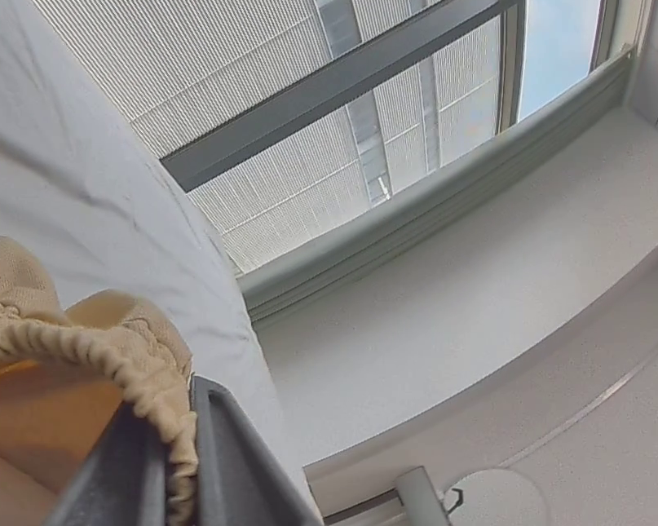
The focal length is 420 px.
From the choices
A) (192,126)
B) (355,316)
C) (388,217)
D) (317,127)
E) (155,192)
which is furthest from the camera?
(355,316)

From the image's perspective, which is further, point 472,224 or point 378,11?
point 472,224

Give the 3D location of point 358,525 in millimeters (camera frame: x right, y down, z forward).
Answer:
(254, 1495, 2397)

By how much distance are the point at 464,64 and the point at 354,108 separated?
0.584 meters

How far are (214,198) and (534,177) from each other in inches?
74.22

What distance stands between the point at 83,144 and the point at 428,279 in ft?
6.406

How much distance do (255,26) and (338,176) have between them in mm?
806

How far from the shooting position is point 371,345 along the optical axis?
2253mm

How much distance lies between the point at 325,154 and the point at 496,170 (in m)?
1.044

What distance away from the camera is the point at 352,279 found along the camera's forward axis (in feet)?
7.638

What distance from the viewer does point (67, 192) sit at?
53.2cm

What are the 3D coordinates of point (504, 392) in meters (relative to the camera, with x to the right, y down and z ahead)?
(0.999, 0.732, 2.460)

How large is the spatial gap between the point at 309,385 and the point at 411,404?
50.1 cm

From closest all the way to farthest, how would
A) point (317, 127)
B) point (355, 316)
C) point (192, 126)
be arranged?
point (192, 126)
point (317, 127)
point (355, 316)

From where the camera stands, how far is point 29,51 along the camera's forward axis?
0.574 meters

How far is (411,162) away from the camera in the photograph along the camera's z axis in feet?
6.828

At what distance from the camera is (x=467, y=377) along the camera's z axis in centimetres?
213.5

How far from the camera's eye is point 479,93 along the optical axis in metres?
1.979

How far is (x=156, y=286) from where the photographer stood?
2.454 ft

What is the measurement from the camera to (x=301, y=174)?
175.7 cm

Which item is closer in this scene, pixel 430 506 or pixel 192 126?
pixel 192 126

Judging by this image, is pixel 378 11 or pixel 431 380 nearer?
pixel 378 11

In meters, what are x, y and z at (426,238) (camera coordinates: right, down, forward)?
(0.519, -0.120, 2.366)
